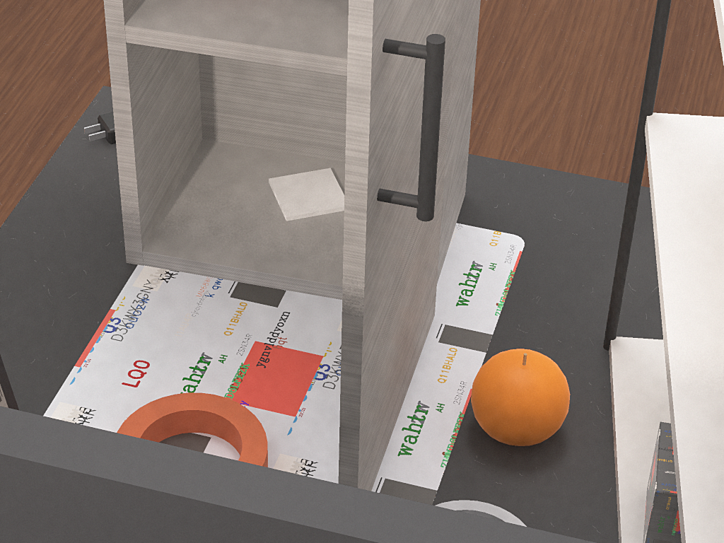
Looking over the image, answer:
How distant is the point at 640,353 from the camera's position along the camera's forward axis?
1340 millimetres

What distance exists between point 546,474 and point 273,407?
21.5cm

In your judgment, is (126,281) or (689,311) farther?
(126,281)

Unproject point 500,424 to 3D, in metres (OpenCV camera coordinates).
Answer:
(0.101, 0.112, 1.239)

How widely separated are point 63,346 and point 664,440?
485mm

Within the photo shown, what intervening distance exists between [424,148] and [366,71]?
75 millimetres

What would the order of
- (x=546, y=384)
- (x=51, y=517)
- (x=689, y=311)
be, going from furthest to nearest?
(x=546, y=384)
(x=689, y=311)
(x=51, y=517)

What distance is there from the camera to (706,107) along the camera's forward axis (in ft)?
9.107

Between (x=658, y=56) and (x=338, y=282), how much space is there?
349 millimetres

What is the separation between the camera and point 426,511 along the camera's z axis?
0.534 metres

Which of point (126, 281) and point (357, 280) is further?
point (126, 281)

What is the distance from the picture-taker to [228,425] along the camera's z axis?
4.125 feet

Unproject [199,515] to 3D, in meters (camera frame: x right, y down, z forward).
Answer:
(-0.052, 0.078, 0.540)

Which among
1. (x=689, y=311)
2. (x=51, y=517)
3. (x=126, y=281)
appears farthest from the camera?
(x=126, y=281)

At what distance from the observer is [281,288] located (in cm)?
140.4

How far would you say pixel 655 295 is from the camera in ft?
4.630

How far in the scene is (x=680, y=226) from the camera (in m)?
1.114

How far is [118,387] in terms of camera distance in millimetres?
1312

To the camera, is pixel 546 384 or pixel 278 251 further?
pixel 278 251

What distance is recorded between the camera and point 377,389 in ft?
3.856

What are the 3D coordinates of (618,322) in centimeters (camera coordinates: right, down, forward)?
(20.3, 4.0, 134.1)

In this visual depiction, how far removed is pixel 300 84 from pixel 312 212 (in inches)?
4.54

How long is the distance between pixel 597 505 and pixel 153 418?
333mm
